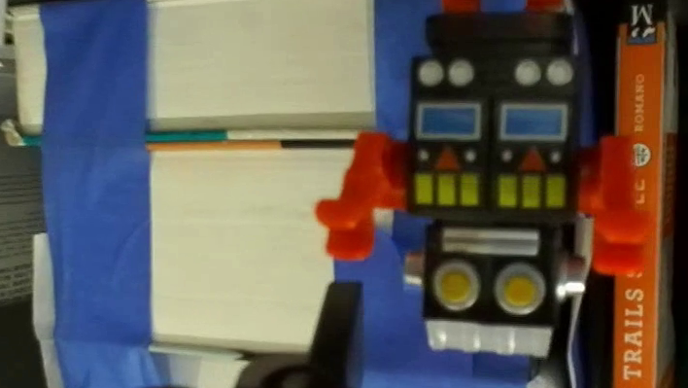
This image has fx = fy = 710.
In this photo, does the slim orange-spined book at (640,317) lie less than 0.09m from the point the shot was taken from? Write 1 for yes and 0 for no. 0
Along the viewing direction, how far away is pixel (550,88)? Tell me briefly. Looks like 0.132m.
How far into the scene is pixel (522,113), counting from the camera? Tell me briefly. 0.131m, roughly.
Which is closer to where the photo was taken from, pixel (345,368) or pixel (258,56)? Answer in a sentence. Pixel (345,368) is closest.
